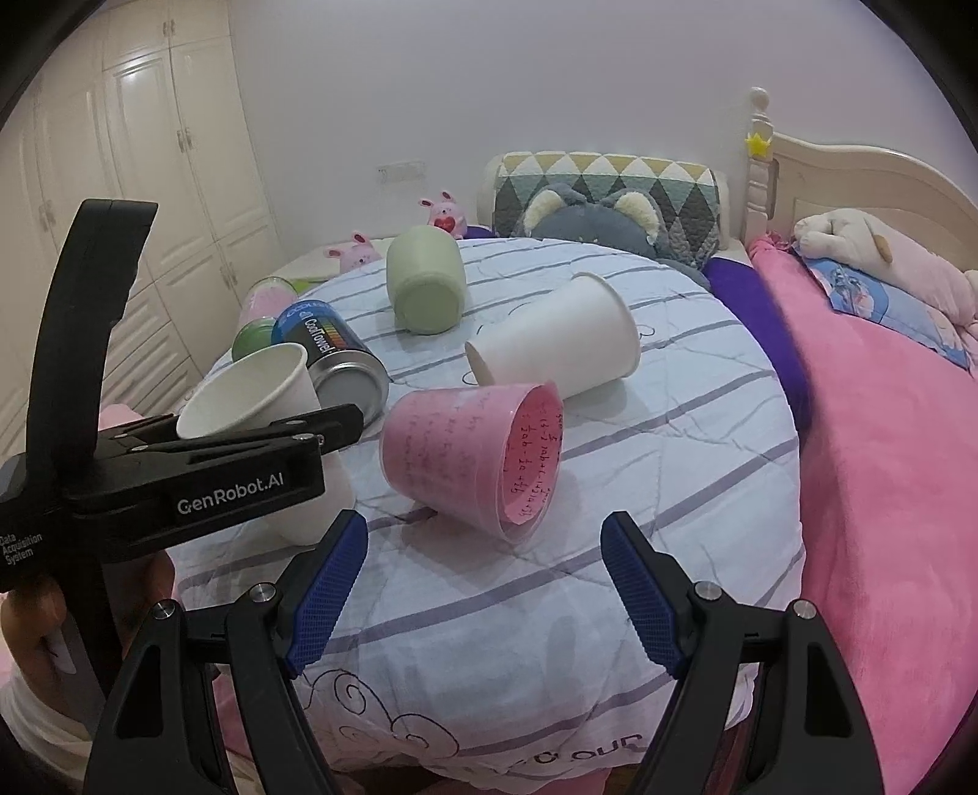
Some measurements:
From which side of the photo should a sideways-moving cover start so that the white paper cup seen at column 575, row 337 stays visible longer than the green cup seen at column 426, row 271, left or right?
left
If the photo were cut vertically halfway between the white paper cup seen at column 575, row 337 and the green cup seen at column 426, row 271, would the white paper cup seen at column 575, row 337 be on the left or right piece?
right
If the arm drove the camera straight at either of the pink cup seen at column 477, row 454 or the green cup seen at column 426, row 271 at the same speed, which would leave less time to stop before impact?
the pink cup
